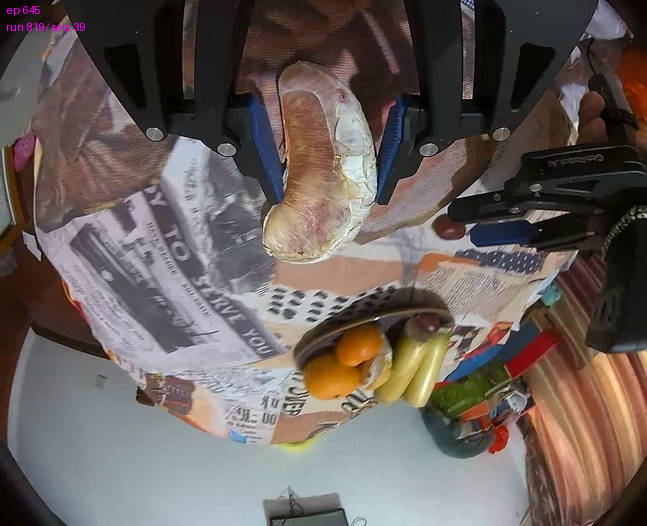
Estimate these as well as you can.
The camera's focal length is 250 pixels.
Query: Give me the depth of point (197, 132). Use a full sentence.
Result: Point (197, 132) is at a depth of 6.5 centimeters.
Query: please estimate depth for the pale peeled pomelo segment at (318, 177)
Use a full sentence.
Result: The z-distance from the camera to the pale peeled pomelo segment at (318, 177) is 10.9 centimeters.
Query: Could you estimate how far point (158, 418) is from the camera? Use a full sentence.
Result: Point (158, 418) sits 94.9 centimeters from the camera.
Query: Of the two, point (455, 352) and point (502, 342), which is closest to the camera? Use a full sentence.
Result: Of point (455, 352) and point (502, 342), the one in front from the camera's view is point (455, 352).
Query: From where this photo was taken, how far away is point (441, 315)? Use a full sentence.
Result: Point (441, 315) is at a depth of 24.5 centimeters.
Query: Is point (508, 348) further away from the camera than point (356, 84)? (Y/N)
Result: Y.
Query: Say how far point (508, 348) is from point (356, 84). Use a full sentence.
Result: Going straight from point (508, 348) to point (356, 84) covers 125.9 centimeters.
